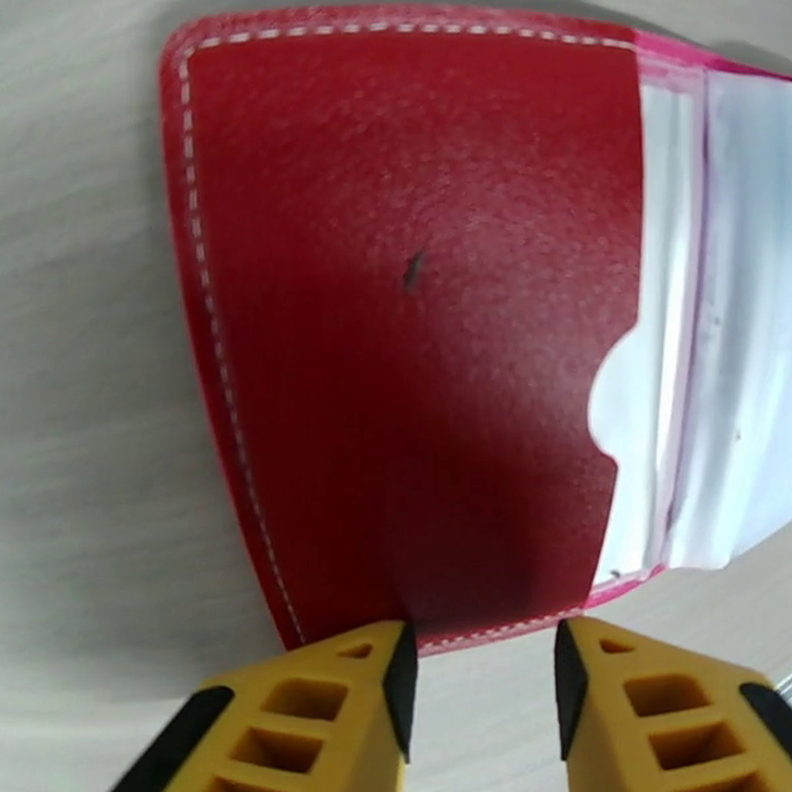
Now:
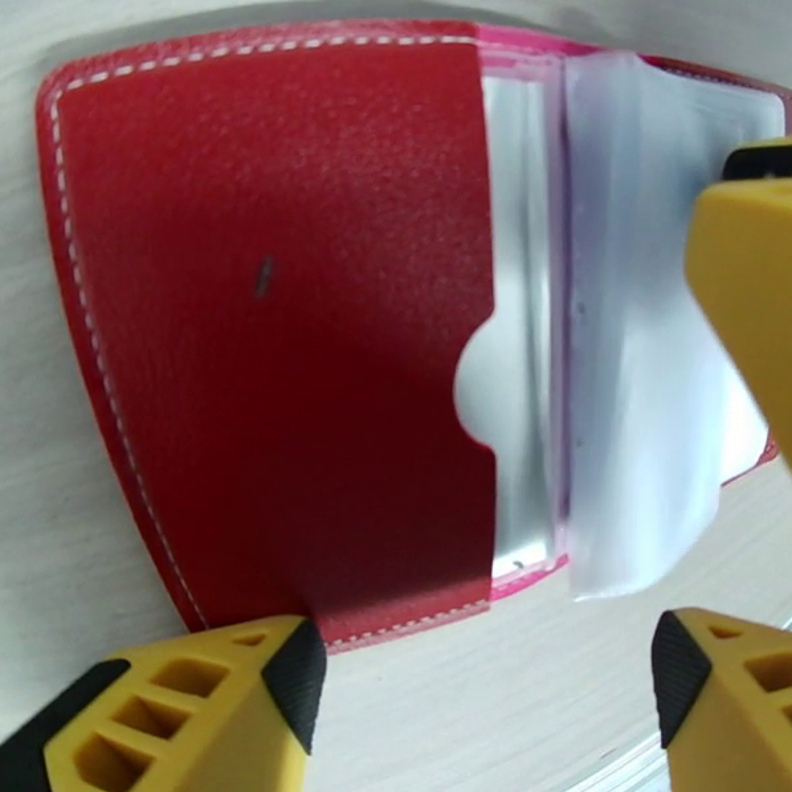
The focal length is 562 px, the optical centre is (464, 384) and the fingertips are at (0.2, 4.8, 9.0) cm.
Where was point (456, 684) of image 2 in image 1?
[537, 680]
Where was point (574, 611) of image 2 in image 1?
[652, 618]
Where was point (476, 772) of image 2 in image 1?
[533, 769]
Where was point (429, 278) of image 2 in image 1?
[579, 286]
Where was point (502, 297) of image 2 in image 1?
[644, 309]
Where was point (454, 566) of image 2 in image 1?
[558, 574]
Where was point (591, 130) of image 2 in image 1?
[733, 147]
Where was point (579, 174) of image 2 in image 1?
[717, 190]
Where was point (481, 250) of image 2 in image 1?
[631, 260]
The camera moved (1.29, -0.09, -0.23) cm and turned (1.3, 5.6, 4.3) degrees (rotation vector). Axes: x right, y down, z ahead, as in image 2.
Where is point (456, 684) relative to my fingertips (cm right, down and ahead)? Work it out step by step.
Match in image 1: (537, 680)
Lens distortion: too large to triangulate
Estimated depth: about 11.8 cm
Right of the camera: about -0.2 cm
Down from the camera: about 7.1 cm
Offset = (right, down, depth) - fingertips = (-0.2, 7.1, 11.8) - (0.2, 4.8, 9.0) = (-0.4, 2.3, 2.8) cm
Between the fingers? no
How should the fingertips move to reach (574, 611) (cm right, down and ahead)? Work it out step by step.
Match in image 1: (652, 618)
Lens distortion: too large to triangulate
Estimated depth: about 12.9 cm
Right of the camera: about 2.7 cm
Down from the camera: about 5.6 cm
Offset = (right, down, depth) - fingertips = (2.7, 5.6, 12.9) - (0.2, 4.8, 9.0) = (2.5, 0.8, 3.9) cm
Between the fingers? no
